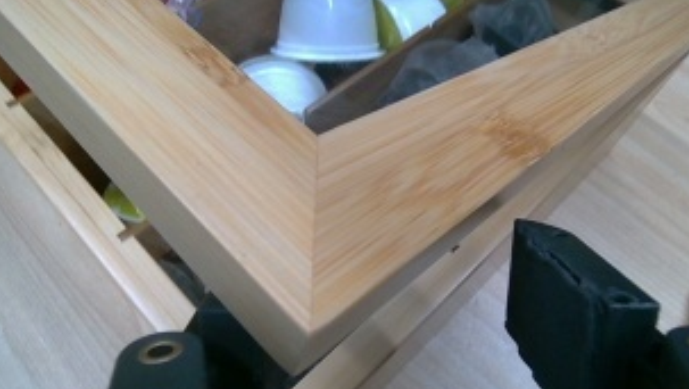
distance the surface at x=153, y=233 to the surface at x=553, y=3 = 19.7 cm
distance from the surface at x=351, y=10 to the surface at x=378, y=98 = 4.5 cm
distance camera to the surface at x=98, y=342 = 20.3 cm
the surface at x=153, y=233 camera depth = 14.8 cm
camera range to the surface at x=351, y=10 = 21.1 cm
